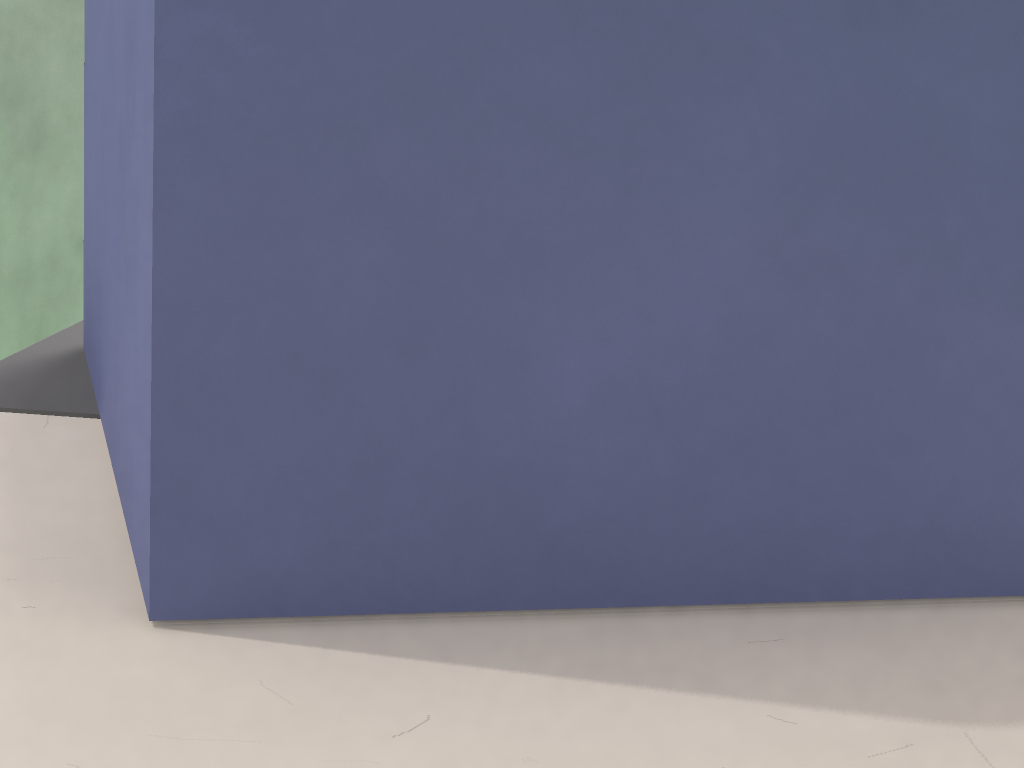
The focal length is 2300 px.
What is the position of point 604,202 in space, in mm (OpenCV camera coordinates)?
(24, -46, 587)

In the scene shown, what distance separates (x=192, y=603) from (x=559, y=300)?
12.1 centimetres

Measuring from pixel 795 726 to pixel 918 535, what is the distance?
0.373 ft

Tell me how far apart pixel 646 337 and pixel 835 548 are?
81 mm

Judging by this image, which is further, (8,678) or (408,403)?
(408,403)

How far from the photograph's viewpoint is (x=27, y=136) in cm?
138.1

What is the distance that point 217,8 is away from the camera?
555 millimetres

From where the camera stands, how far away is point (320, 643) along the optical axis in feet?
1.885

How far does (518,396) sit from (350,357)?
45 millimetres

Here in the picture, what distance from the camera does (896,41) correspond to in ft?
1.954

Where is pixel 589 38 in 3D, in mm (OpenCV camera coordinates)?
(19, -87, 577)

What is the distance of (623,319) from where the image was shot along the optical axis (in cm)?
59.4

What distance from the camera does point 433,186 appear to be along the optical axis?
576mm

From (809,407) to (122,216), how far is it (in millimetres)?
214

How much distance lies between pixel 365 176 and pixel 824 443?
0.472 ft

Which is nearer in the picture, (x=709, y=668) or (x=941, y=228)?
(x=709, y=668)

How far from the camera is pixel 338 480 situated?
23.06 inches

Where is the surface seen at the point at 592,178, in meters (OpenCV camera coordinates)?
(0.020, -0.052, 0.585)

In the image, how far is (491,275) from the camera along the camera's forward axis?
0.584 metres

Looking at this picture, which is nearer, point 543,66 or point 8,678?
point 8,678

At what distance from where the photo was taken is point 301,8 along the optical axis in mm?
560
